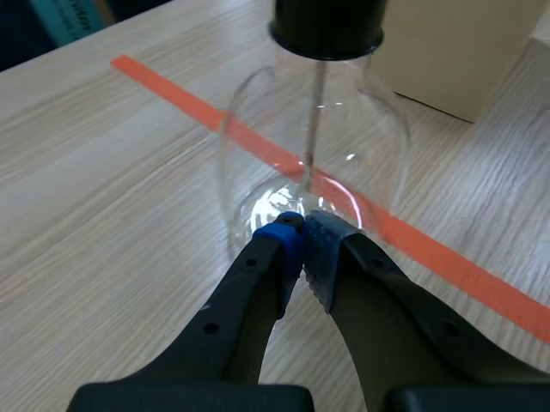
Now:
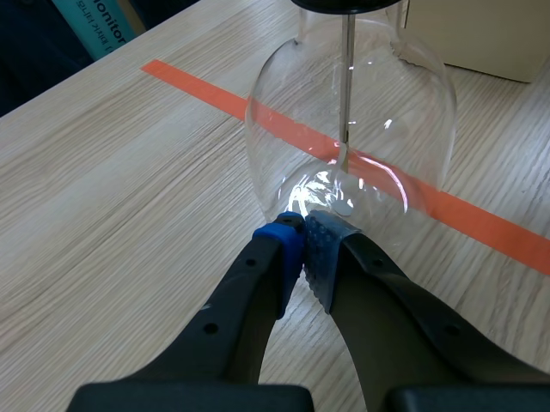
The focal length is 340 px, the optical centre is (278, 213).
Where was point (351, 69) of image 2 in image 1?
[320, 105]
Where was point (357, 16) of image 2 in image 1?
[330, 62]
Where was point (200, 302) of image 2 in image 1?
[157, 309]
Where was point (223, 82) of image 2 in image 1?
[194, 88]
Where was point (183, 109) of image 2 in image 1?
[151, 110]
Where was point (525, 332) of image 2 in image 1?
hidden
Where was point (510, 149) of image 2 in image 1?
[454, 182]
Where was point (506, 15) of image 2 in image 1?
[457, 62]
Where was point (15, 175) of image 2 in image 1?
out of view
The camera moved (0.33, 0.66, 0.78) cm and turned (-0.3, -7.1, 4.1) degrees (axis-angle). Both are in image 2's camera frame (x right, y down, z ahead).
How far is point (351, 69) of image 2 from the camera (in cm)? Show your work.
Same point in image 1: (320, 105)
Lens distortion: small
Corrected for the turn = (320, 105) rotated by (0.3, 7.1, -4.1) degrees = (356, 96)
Shift in y = 96 - 69 = 27 px
Pixels from centre = 96 - 213 = -117 px
Depth = (focal length × move down - pixels from centre × move ahead) / shift = (340 × 0.66 - (-117) × 0.78) / 27 = (224.4 - (-91.26)) / 27 = 315.66 / 27 = 11.7 cm
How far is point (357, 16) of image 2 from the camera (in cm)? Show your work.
Same point in image 1: (330, 62)
Lens distortion: small
Corrected for the turn = (330, 62) rotated by (0.3, 7.1, -4.1) degrees = (363, 51)
Shift in y = 51 - 16 = 35 px
Pixels from centre = 51 - 213 = -162 px
Depth = (focal length × move down - pixels from centre × move ahead) / shift = (340 × 0.66 - (-162) × 0.78) / 35 = (224.4 - (-126.36)) / 35 = 350.76 / 35 = 10.0 cm
